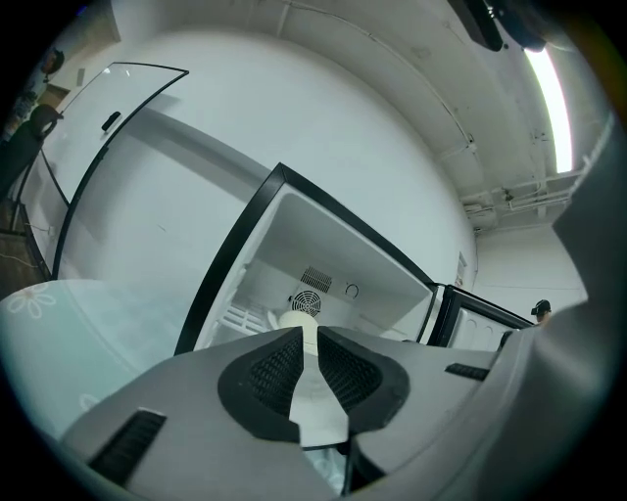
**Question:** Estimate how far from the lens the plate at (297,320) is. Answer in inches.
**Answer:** 9.7in

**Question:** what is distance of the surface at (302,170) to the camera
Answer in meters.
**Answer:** 0.689m

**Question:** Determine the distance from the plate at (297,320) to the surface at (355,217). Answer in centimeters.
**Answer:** 19.7cm

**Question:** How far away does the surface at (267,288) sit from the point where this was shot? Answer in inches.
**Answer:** 14.0in

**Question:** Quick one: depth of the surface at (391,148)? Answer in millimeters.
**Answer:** 979mm

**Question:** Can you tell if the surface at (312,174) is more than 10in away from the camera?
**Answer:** Yes

